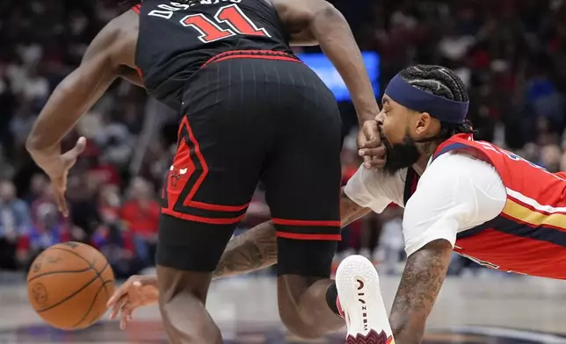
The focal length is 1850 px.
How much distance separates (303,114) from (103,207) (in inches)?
647

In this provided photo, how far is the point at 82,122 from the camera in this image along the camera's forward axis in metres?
28.7

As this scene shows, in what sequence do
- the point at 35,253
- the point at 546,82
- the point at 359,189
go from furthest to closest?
the point at 546,82 → the point at 35,253 → the point at 359,189

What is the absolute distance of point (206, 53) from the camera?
24.9 feet

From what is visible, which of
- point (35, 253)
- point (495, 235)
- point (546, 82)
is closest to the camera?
point (495, 235)

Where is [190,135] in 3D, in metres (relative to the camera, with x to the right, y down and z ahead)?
(-0.36, -0.14, 7.30)

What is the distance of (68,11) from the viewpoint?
32.6 m

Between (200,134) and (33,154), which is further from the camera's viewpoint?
(33,154)

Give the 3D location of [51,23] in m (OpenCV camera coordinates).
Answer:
(-3.96, -2.55, 31.72)

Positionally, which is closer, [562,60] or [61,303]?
[61,303]

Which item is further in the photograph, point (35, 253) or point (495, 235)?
point (35, 253)

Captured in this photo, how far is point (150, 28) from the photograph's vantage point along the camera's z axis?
309 inches

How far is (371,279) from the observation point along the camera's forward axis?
20.0 feet

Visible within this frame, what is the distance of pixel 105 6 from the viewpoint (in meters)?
33.2

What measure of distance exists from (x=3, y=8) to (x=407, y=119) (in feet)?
84.8

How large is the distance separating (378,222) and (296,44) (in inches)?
582

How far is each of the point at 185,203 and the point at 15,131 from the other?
68.9 feet

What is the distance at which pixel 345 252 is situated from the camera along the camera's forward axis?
23016mm

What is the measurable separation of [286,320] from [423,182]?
1.64 metres

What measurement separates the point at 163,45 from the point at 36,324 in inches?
340

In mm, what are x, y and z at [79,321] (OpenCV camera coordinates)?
(-1005, 741, 9164)

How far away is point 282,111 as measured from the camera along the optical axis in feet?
23.9

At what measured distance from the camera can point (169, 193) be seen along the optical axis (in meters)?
7.43
